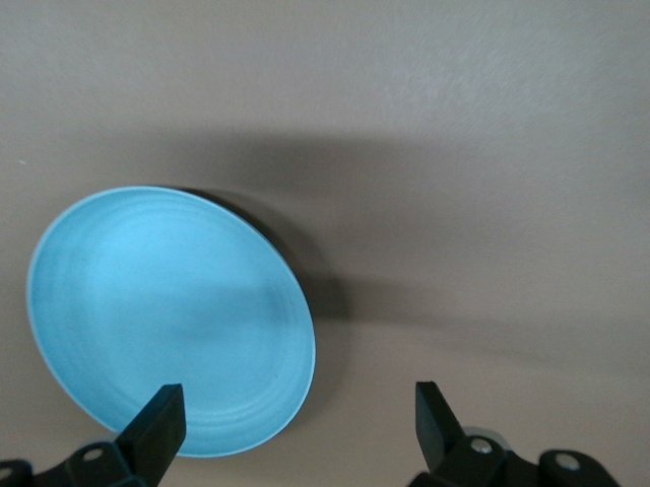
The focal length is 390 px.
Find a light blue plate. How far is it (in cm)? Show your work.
Position in the image: (156, 289)
Endpoints: (31, 268), (313, 369)
Size in the image = √((313 − 31)² + (369 − 268)²) = 300 px
Actual size ≈ 20.5 cm
Distance = focal length × actual size ÷ size in the image = 390 × 20.5 ÷ 300 = 26.6 cm
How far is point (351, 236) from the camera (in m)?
0.247
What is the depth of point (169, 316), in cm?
28.3
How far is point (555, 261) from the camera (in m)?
0.233
